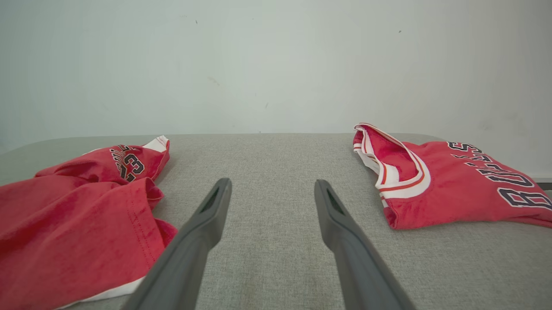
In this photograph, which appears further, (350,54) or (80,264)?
(350,54)

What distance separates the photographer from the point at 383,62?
588 millimetres

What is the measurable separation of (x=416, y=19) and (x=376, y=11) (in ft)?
0.353

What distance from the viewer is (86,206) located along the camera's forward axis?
0.625 feet

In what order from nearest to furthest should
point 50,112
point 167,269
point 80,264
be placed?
point 167,269 < point 80,264 < point 50,112

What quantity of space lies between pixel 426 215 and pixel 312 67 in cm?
51.8

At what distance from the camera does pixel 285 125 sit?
706mm

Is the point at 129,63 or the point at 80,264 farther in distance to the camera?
the point at 129,63

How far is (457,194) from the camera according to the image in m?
0.216

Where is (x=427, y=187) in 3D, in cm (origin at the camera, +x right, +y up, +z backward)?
(16.5, -3.5, -22.2)

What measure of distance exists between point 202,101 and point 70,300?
2.006ft

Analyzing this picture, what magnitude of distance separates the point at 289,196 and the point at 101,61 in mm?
778

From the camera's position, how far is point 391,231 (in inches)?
8.12

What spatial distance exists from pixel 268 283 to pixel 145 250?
108mm

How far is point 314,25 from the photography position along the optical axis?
0.562 metres

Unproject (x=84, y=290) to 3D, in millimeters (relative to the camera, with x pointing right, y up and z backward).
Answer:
(-148, -107, -160)

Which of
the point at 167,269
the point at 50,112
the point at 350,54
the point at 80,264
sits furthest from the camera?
the point at 50,112

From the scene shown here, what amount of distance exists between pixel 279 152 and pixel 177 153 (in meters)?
0.177

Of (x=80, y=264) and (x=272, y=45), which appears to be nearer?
(x=80, y=264)

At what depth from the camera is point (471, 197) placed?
213mm

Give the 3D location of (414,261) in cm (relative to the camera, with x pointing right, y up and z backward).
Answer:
(12.4, -9.4, -18.1)

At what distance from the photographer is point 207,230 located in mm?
80

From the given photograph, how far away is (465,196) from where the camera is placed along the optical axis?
0.214 metres
